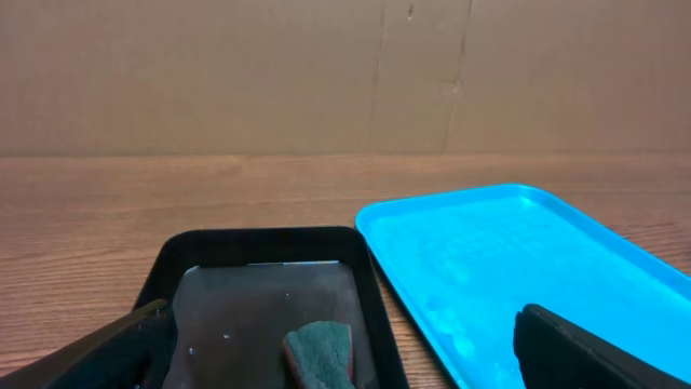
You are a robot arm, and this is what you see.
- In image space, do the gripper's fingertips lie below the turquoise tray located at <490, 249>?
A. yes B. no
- A.
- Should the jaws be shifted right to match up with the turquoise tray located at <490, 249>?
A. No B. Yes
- B.
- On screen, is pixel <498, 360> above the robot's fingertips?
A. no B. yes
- A.
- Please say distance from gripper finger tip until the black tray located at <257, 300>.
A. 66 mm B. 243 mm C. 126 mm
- B.
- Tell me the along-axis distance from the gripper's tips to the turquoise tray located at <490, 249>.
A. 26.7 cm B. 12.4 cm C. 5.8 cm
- A.
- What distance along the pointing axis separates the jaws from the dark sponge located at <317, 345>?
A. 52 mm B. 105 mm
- B.
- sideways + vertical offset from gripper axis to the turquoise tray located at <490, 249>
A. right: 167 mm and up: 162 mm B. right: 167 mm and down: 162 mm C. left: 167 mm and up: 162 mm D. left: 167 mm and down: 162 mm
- B.
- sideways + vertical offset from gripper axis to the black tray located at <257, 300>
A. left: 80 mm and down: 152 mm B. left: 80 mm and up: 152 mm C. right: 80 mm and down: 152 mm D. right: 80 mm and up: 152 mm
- A.
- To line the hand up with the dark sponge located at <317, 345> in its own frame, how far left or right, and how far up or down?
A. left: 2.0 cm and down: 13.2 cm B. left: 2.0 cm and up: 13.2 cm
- A.
